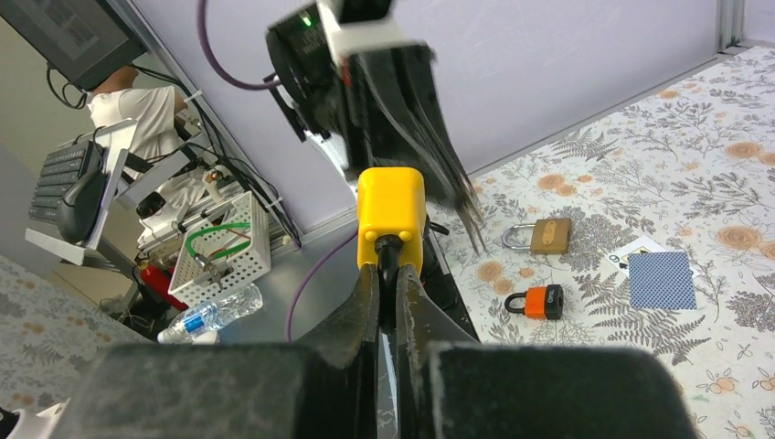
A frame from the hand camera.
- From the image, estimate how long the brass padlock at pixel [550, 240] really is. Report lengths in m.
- Approximately 0.106 metres.
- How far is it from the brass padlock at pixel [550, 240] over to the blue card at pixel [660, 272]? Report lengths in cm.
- 13.9 centimetres or so.
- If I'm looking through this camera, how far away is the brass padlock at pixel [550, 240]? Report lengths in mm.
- Maybe 570 millimetres.
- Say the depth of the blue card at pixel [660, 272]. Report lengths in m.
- 0.478 metres.
